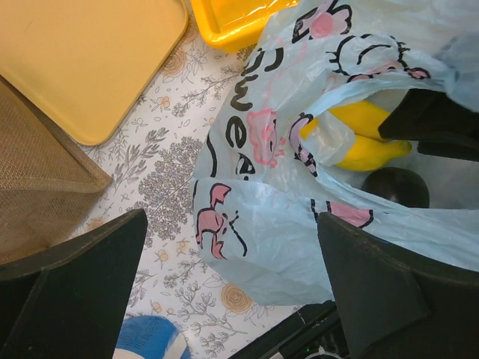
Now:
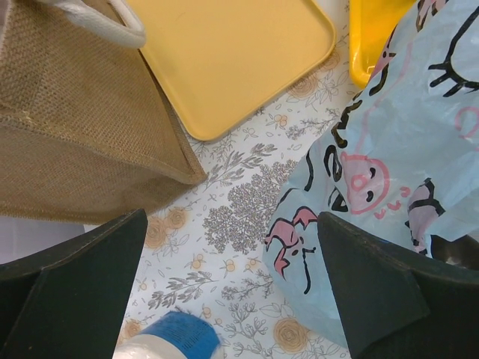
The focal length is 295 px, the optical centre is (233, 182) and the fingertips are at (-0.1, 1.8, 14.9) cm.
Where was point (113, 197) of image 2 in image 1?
[12, 230]
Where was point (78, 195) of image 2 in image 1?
out of view
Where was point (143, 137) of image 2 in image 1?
[14, 160]
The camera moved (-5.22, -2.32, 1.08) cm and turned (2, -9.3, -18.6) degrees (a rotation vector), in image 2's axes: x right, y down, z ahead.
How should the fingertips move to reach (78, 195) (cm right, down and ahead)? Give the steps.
Same point in image 1: out of view, so can't triangulate
Depth by eye: about 29.6 cm
Right of the camera: about -15.7 cm
Down from the camera: about 1.4 cm
Offset = (right, down, depth) - fingertips = (-15.7, 1.4, 29.6) - (-0.1, 1.8, 14.9) = (-15.6, -0.4, 14.7) cm
Is that point where the fingertips would close? no
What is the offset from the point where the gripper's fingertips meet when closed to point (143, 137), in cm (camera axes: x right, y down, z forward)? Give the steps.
Same point in image 1: (14, 160)
Lens distortion: small
Corrected for the turn = (14, 160) rotated by (-2, 9.3, 18.6) degrees = (95, 117)
Shift in x = 95 - 143 = -48 px
Pixels from centre = 95 - 233 = -138 px
Depth = (focal length * move right - pixels from centre * move ahead) / shift = (295 * (-5.22) - (-138) * 1.08) / (-48) = (-1539.9 - (-149.04)) / (-48) = -1390.86 / (-48) = 29.0 cm
Right of the camera = (x - centre x) * depth / focal length = (143 - 233) * 29.0 / 295 = -8.8 cm
Down from the camera = (y - centre y) * depth / focal length = (137 - 182) * 29.0 / 295 = -4.4 cm
Offset = (right, down, depth) - fingertips = (-8.8, -4.4, 29.0) - (-0.1, 1.8, 14.9) = (-8.7, -6.2, 14.1) cm
Is that point where the fingertips would close? no
